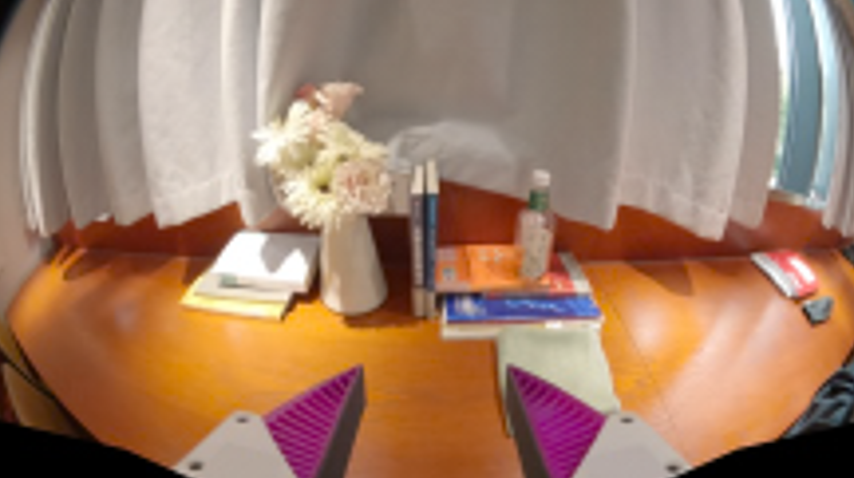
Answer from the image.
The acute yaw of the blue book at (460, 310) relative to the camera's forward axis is 87 deg.
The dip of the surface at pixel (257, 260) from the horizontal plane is 9 deg.
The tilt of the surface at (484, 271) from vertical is 90 deg.
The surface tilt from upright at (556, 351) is 87 deg.
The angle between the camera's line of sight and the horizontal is 30 deg.
